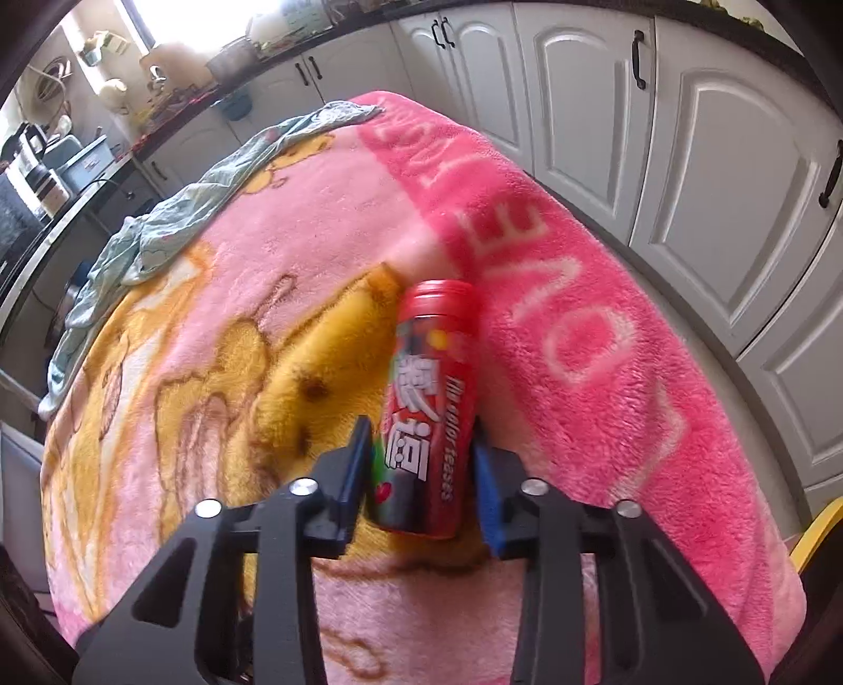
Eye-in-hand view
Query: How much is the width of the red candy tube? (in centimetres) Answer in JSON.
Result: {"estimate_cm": 3.1}
